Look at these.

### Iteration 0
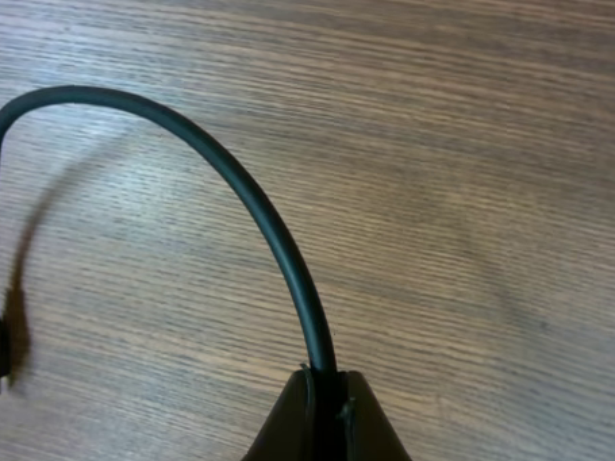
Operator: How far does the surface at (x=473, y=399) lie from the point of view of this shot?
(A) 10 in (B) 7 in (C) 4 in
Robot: (B)

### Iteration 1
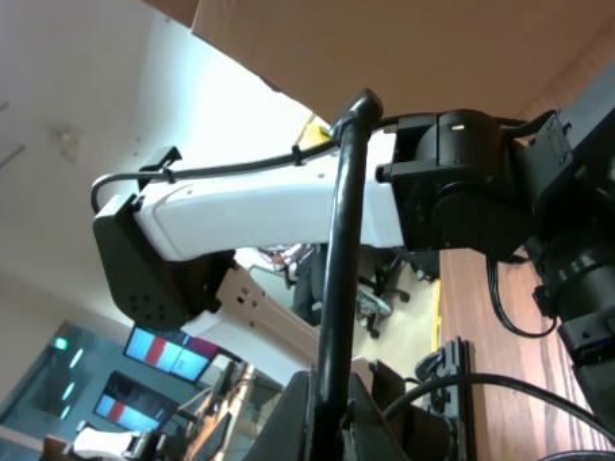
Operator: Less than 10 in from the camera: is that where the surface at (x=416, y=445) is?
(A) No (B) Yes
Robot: (A)
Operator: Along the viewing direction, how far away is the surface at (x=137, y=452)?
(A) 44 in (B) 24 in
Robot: (A)
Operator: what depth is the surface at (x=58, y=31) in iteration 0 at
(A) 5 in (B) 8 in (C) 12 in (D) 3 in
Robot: (B)
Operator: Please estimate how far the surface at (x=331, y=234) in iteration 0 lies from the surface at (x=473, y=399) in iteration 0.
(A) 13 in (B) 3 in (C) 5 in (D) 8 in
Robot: (B)
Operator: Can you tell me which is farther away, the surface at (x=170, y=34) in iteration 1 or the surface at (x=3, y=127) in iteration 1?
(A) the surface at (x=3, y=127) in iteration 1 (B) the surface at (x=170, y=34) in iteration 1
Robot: (A)
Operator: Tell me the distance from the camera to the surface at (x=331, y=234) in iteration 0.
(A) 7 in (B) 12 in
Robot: (A)
